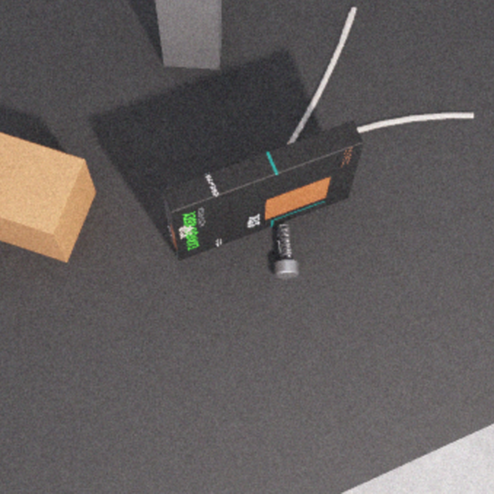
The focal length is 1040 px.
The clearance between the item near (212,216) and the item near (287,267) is 4 millimetres.
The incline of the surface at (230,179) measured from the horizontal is 1°.
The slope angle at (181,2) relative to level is 90°.
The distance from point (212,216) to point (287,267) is 82 millimetres.
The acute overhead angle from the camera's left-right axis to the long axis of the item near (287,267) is 86°.
